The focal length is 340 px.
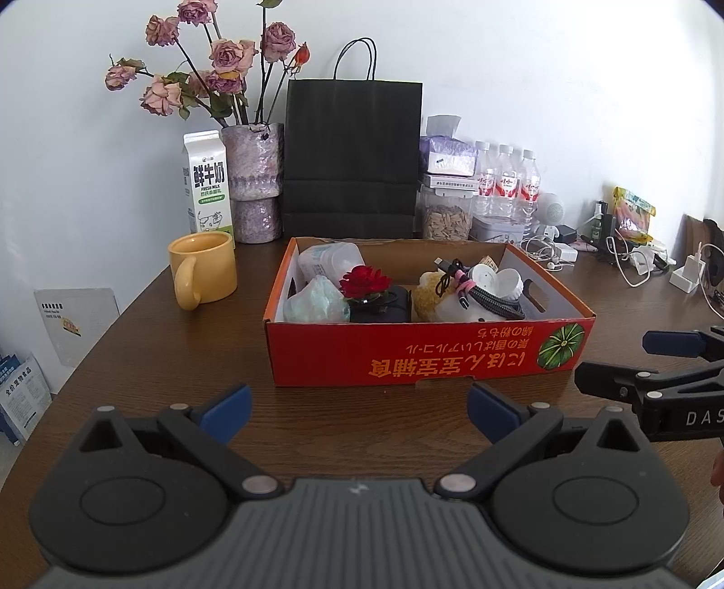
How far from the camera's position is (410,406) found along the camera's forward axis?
28.2 cm

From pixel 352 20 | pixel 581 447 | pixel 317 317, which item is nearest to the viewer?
pixel 581 447

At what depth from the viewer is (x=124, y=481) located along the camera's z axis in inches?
1.93

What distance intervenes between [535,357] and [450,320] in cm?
9.6

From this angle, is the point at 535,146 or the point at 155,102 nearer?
the point at 155,102

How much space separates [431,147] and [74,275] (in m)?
1.029

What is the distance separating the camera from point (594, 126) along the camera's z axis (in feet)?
2.082

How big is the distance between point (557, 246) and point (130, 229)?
1.025 metres

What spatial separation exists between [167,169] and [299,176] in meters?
0.346

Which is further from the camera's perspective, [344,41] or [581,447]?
[344,41]

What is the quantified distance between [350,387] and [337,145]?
0.456m

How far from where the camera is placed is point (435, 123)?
23.78 inches

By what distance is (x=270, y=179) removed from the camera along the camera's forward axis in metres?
0.591

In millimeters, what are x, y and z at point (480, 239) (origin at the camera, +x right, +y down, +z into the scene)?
(246, -128, 650)

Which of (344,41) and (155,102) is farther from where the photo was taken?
(344,41)

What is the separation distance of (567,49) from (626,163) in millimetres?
365

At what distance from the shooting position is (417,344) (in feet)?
0.912

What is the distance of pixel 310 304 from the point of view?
311 mm

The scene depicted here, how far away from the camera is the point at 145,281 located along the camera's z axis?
774mm

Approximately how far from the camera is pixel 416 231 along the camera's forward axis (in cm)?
67.8

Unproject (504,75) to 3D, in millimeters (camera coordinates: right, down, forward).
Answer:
(330, -514, 590)

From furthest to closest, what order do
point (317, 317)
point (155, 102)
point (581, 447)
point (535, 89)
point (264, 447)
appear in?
1. point (535, 89)
2. point (155, 102)
3. point (317, 317)
4. point (264, 447)
5. point (581, 447)

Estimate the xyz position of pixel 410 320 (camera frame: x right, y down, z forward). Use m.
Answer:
(0.055, 0.019, 0.365)
